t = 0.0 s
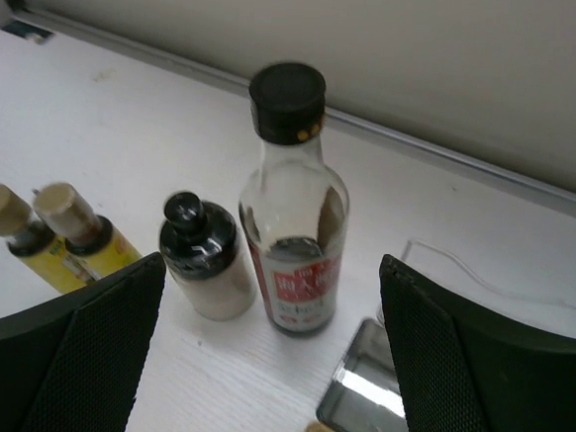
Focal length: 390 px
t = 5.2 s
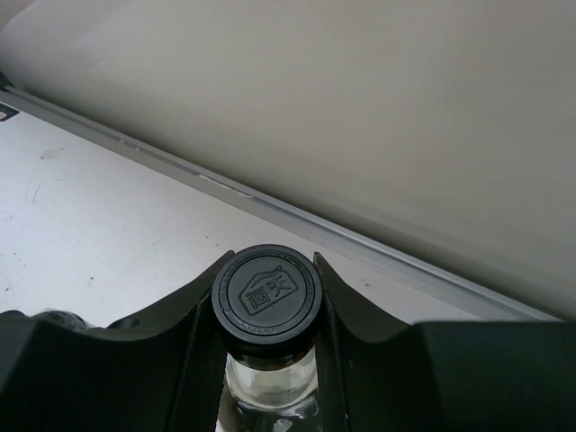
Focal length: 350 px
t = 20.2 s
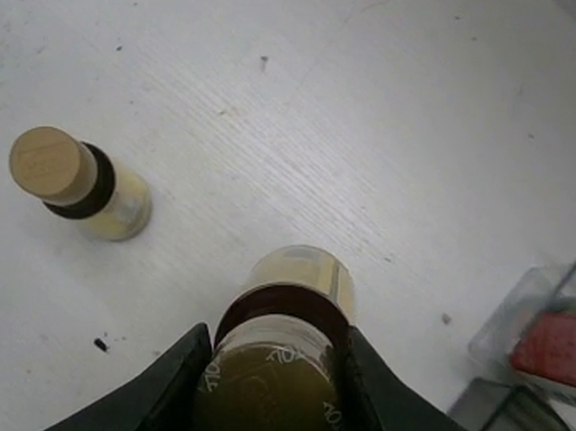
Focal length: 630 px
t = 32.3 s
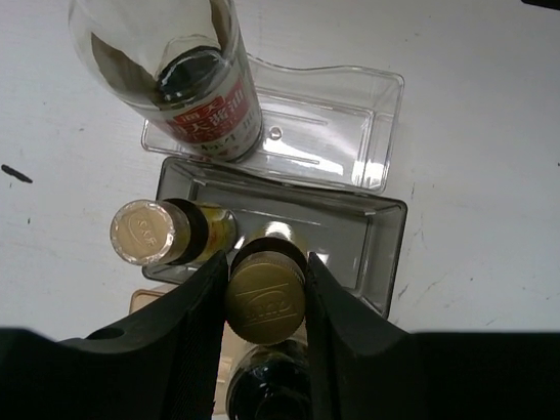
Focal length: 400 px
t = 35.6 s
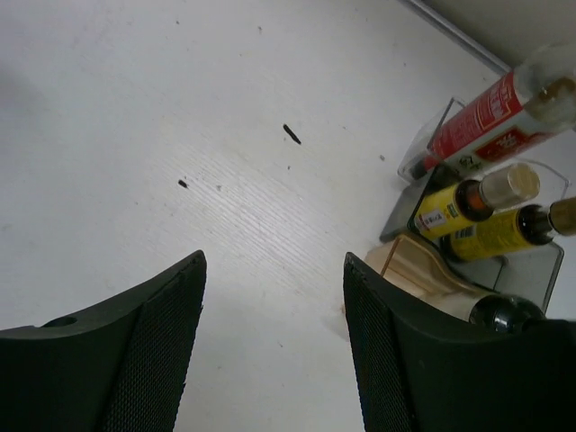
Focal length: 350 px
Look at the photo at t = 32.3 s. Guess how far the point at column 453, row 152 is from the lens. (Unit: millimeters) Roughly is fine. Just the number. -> 323
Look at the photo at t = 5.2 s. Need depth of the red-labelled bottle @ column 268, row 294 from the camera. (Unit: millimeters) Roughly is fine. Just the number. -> 96
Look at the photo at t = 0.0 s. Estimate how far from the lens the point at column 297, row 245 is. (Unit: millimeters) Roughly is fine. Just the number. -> 214
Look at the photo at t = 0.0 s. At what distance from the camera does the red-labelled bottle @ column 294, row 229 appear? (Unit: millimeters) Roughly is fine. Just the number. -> 209
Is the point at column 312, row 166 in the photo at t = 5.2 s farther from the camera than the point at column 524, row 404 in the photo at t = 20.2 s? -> yep
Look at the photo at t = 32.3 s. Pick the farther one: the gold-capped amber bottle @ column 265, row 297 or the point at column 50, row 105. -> point at column 50, row 105
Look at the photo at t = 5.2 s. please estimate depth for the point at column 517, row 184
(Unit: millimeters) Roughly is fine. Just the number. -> 304
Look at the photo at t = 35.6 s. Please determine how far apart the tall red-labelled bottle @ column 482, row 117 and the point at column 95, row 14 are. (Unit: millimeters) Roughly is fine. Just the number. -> 397
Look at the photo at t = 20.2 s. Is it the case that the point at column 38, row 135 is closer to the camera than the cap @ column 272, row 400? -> nope
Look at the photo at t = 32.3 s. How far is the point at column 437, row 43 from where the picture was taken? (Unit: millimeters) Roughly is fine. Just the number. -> 327
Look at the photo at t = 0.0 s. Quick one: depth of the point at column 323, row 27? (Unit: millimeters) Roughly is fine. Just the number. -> 450
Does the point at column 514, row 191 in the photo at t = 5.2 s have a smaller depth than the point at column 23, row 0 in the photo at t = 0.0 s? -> yep
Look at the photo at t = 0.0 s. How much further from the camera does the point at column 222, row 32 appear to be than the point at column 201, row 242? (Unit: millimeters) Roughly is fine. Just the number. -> 266
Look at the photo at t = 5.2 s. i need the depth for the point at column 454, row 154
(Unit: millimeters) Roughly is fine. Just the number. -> 317
